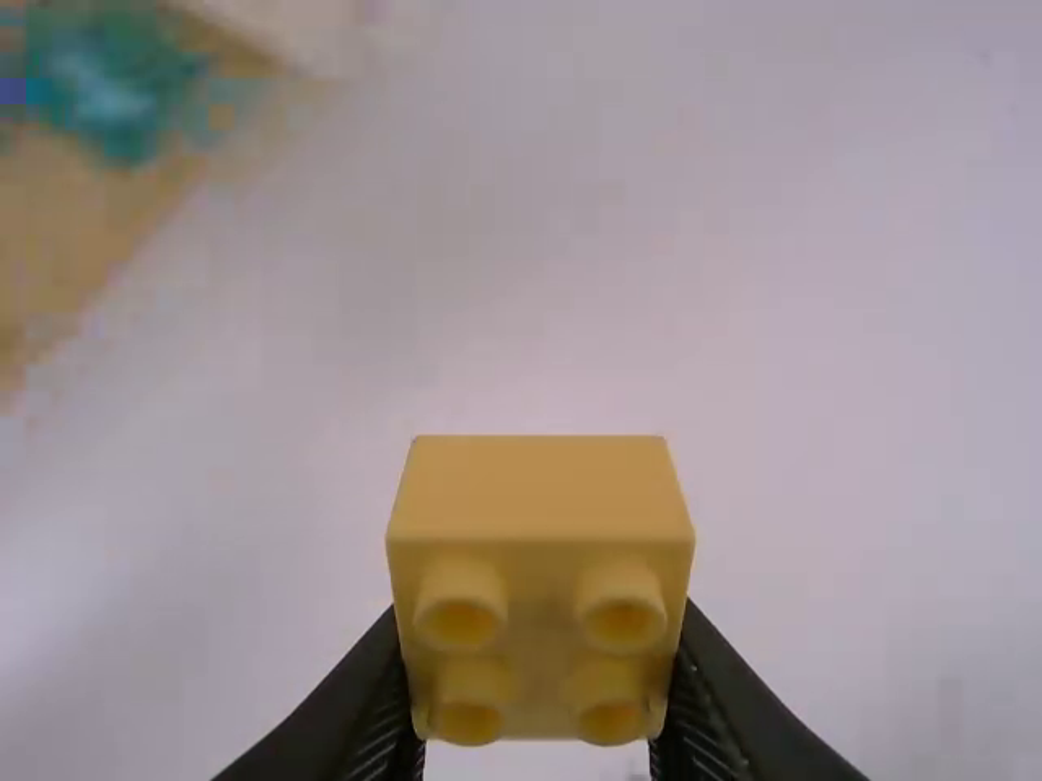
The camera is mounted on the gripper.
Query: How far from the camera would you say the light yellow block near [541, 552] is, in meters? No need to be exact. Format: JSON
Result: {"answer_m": 0.07}
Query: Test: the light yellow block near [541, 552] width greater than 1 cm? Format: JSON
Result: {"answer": true}
